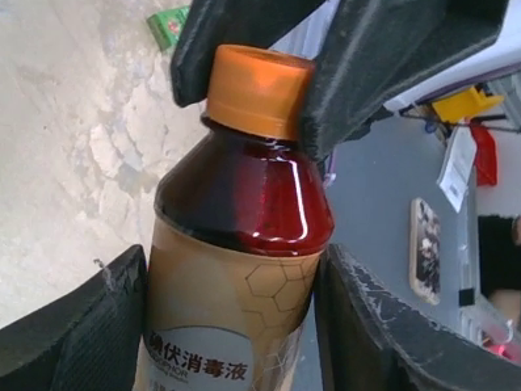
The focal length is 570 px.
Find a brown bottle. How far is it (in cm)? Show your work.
Pixel: (240, 205)
Opposite edges: (152, 237), (312, 277)
Size in the image = sqrt((312 - 152)^2 + (277 - 237)^2) = 165 px
Actual size ≈ 3.7 cm
Distance from the camera = focal length * actual size / size in the image = 570 * 3.7 / 165 = 12.8 cm
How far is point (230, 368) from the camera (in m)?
0.126
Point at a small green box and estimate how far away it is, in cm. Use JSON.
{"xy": [163, 21], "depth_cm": 53.6}
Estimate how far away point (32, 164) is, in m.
0.405
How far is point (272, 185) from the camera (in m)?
0.121
